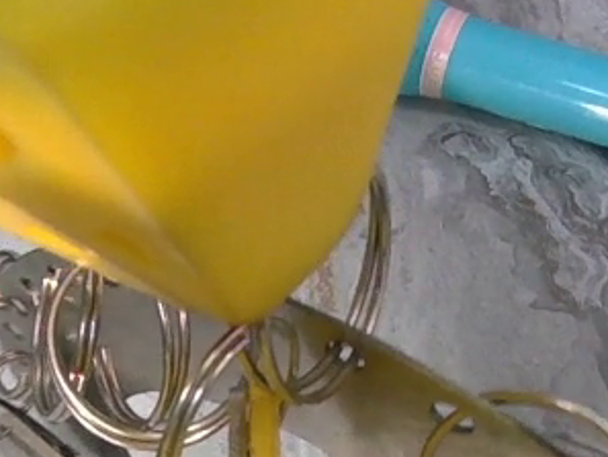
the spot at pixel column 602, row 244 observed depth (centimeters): 29.4
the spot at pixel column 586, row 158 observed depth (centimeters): 32.7
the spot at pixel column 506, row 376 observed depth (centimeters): 25.5
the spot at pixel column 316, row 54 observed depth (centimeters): 4.2
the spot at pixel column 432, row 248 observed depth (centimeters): 29.3
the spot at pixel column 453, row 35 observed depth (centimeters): 32.3
